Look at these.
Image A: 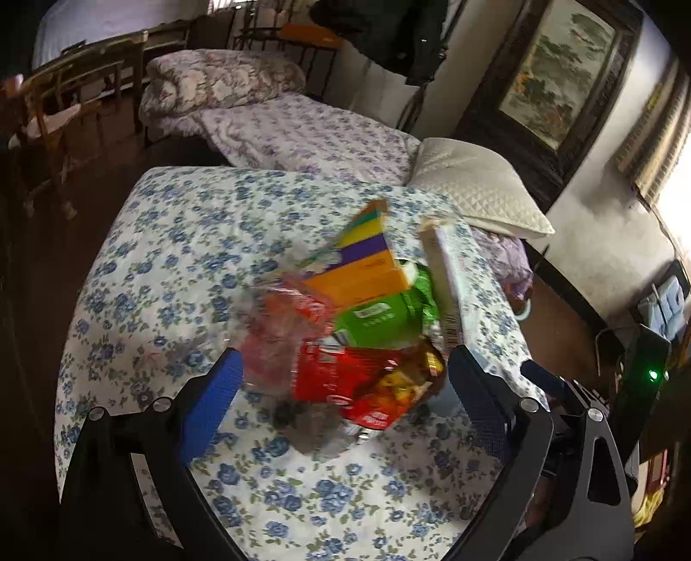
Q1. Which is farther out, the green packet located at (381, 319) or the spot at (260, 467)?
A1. the green packet located at (381, 319)

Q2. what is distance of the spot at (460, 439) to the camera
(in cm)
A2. 18.1 cm

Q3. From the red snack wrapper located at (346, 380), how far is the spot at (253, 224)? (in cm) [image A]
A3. 19.4 cm

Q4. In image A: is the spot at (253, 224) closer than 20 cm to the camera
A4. no

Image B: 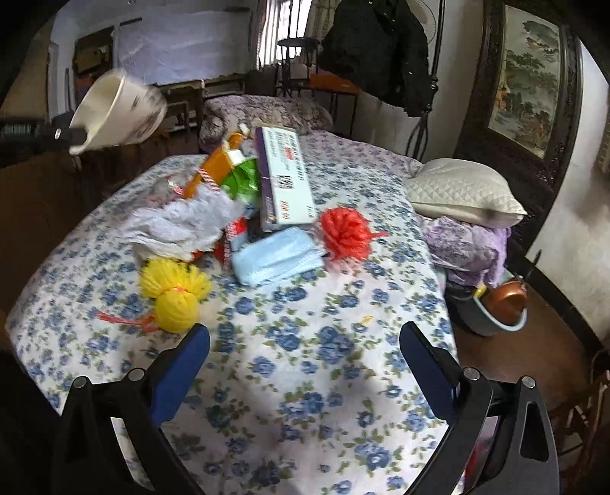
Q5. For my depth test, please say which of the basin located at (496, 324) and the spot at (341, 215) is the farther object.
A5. the basin located at (496, 324)

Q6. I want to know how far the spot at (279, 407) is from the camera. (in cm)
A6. 11.8 cm

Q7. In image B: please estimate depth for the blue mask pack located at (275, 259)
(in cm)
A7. 17.1 cm

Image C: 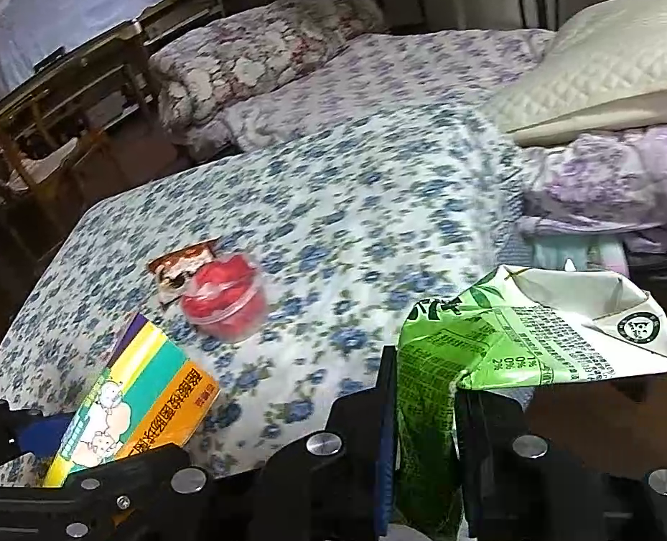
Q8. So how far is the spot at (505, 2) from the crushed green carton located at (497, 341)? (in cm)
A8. 156.9 cm

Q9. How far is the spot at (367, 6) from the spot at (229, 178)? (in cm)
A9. 135.1 cm

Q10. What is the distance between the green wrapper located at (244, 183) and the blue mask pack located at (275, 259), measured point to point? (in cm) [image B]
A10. 8.0 cm

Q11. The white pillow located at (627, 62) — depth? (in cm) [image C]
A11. 37.7 cm

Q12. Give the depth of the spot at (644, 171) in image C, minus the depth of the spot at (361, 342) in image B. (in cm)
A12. 19.0 cm

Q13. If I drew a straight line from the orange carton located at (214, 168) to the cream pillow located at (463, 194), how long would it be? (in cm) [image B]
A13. 52.5 cm

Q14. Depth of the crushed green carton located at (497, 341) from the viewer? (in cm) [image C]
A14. 10.6 cm

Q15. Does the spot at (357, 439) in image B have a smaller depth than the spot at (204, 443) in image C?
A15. yes

